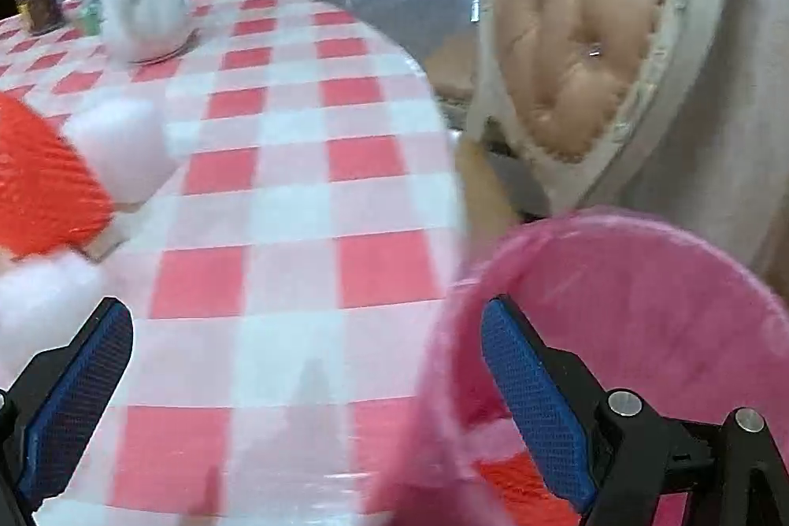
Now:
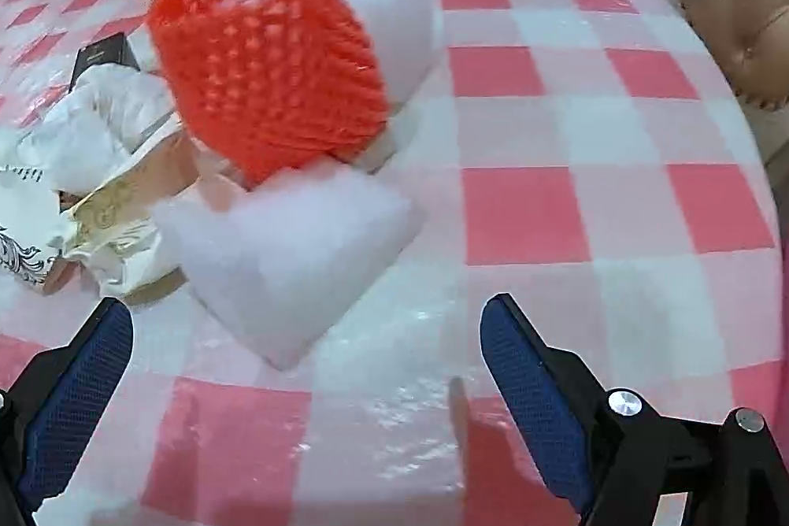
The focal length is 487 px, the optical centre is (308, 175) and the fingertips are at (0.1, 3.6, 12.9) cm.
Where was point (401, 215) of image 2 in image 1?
[94, 285]
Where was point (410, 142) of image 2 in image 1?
[138, 231]
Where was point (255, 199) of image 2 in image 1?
[12, 274]
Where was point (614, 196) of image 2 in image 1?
[280, 267]
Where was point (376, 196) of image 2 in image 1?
[81, 271]
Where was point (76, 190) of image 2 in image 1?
out of view
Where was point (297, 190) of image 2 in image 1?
[34, 268]
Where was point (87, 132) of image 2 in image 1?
out of view
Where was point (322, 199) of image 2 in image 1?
[47, 275]
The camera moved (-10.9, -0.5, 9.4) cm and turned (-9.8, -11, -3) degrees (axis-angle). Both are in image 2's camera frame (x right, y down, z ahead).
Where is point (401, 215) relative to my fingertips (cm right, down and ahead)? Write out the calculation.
Match in image 1: (94, 285)
Lens distortion: too large to triangulate
Depth by eye ≈ 19.5 cm
Right of the camera = (x - centre x) * depth / focal length = (401 - 308) * 19.5 / 487 = 3.7 cm
Down from the camera = (y - centre y) * depth / focal length = (215 - 175) * 19.5 / 487 = 1.6 cm
From the fingertips = (right, down, depth) - fingertips = (3.7, 1.6, 19.5) - (0.1, 3.6, 12.9) = (3.6, -2.0, 6.6) cm
Would the fingertips close on that exact spot? no
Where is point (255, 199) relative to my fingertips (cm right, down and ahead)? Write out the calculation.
Match in image 1: (12, 274)
Lens distortion: too large to triangulate
Depth by eye ≈ 19.2 cm
Right of the camera = (x - centre x) * depth / focal length = (255 - 308) * 19.2 / 487 = -2.1 cm
Down from the camera = (y - centre y) * depth / focal length = (199 - 175) * 19.2 / 487 = 0.9 cm
From the fingertips = (right, down, depth) - fingertips = (-2.1, 0.9, 19.2) - (0.1, 3.6, 12.9) = (-2.2, -2.7, 6.3) cm
Would the fingertips close on that exact spot? no
